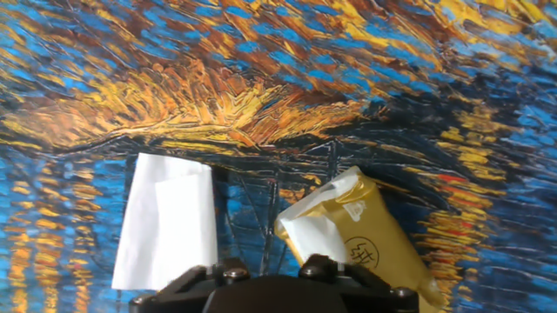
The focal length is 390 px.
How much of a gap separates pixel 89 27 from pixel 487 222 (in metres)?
0.409

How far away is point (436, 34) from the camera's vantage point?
1.127ft

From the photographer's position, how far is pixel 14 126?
0.389m

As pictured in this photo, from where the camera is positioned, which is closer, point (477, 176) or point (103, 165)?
point (477, 176)

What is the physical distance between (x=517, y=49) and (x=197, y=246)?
331 mm

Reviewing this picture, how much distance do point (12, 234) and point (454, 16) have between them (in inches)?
18.51

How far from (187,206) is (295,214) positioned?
10.6 cm

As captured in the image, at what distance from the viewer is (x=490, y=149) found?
34.8cm

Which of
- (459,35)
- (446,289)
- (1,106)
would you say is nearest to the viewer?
(459,35)

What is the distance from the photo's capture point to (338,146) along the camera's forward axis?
36.2 cm

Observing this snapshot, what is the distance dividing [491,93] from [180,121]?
0.280m

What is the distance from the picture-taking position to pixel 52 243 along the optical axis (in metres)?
0.396

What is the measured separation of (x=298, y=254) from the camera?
1.056ft

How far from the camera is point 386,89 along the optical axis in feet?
1.147

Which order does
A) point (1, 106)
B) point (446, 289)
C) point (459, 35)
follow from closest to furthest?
point (459, 35) → point (446, 289) → point (1, 106)

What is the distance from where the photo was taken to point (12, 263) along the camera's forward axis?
402 mm

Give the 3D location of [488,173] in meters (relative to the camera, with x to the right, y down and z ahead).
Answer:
(0.184, 0.018, 0.351)

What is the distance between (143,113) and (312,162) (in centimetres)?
16.8

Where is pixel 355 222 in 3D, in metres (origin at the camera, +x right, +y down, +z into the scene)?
(0.058, 0.054, 0.308)

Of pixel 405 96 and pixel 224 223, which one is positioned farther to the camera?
pixel 224 223

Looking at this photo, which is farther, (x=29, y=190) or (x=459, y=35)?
(x=29, y=190)

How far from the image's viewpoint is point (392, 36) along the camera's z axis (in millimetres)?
347

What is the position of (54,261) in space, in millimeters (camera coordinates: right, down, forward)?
(-228, 109, 397)
